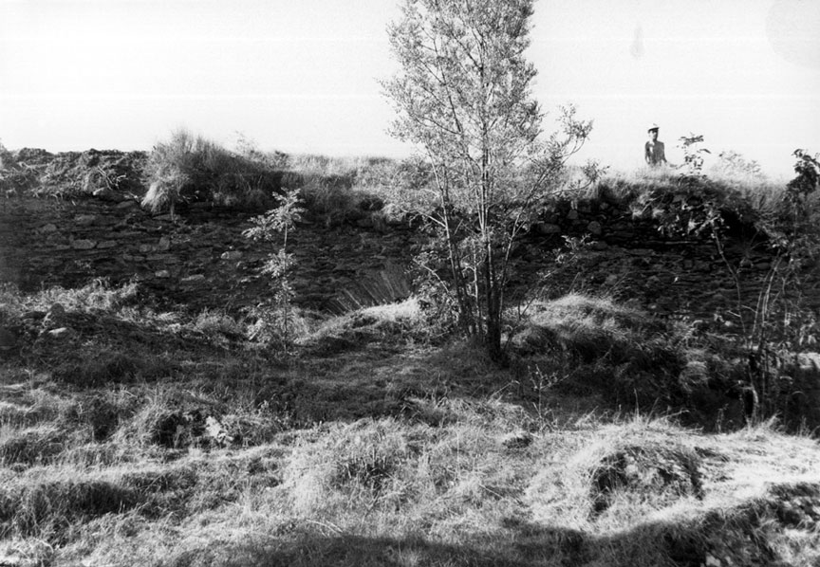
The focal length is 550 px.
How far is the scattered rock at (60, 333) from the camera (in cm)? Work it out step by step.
Edge pixels: (48, 335), (71, 330)
Physical span: about 28.3 cm
Span in the image = sqrt((71 - 48)^2 + (335 - 330)^2) = 24 px
Depth = focal length * physical span / span in the image = 550 * 28.3 / 24 = 648.5 cm
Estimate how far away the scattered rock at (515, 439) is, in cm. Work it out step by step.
Edge pixels: (502, 439), (532, 439)
Physical span: about 28.6 cm
Span in the image = 532 - 502 = 30 px
Depth = focal length * physical span / span in the image = 550 * 28.6 / 30 = 524.3 cm
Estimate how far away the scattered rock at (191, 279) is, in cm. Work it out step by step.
Edge pixels: (179, 280), (205, 277)
Physical span: about 39.6 cm
Span in the image = sqrt((205 - 179)^2 + (280 - 277)^2) = 26 px
Depth = focal length * physical span / span in the image = 550 * 39.6 / 26 = 837.7 cm
